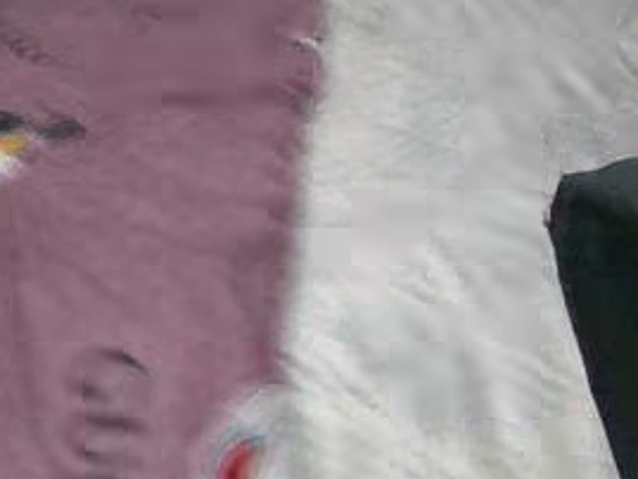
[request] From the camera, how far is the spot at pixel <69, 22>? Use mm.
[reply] 1018 millimeters
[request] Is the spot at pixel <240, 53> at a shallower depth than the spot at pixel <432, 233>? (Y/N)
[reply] N
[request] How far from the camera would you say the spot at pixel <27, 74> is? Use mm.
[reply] 925 millimeters
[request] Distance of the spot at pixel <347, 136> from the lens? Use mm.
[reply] 840 millimeters
